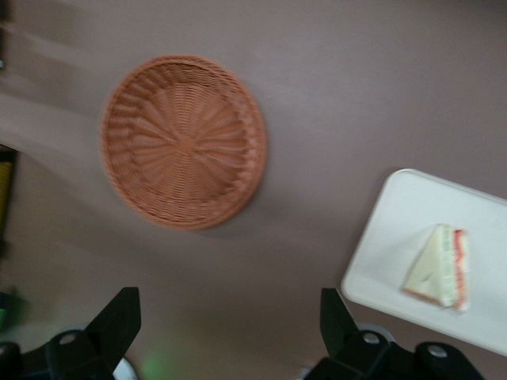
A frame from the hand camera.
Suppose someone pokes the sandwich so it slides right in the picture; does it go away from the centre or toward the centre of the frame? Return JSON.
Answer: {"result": "away from the centre"}
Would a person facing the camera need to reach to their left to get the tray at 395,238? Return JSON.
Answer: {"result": "yes"}
